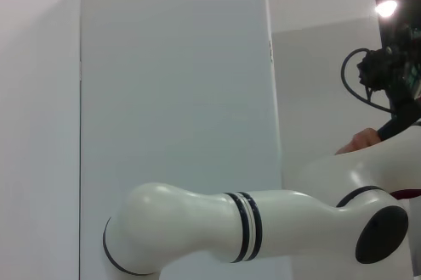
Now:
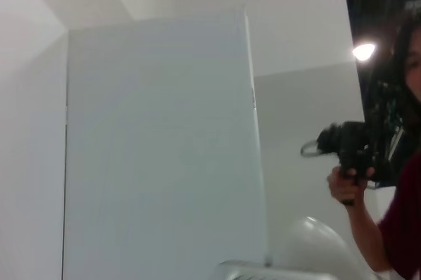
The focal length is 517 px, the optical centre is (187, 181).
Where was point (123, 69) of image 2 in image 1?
[137, 23]
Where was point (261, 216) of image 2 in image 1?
[277, 172]
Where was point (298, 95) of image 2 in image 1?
[317, 52]
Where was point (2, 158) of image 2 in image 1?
[16, 112]
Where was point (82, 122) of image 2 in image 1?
[96, 78]
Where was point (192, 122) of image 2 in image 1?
[207, 77]
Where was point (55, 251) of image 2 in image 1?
[72, 207]
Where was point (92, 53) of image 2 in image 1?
[105, 7]
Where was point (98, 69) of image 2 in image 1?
[111, 23]
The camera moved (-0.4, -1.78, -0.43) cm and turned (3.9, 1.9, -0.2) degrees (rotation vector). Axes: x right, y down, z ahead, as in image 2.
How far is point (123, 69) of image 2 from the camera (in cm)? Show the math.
Same point in image 1: (137, 23)
Lens distortion: small
Without the rotation = (137, 23) rotated by (-3.9, -1.9, 0.2) degrees = (121, 60)
Shift in y = 60 - 69 = -9 px, too small to triangulate
Depth ≈ 111.1 cm
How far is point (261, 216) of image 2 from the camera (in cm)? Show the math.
Same point in image 1: (277, 172)
Lens distortion: small
Without the rotation = (277, 172) rotated by (-3.9, -1.9, 0.2) degrees = (259, 207)
Shift in y = 207 - 216 = -9 px, too small to triangulate
Depth ≈ 97.0 cm
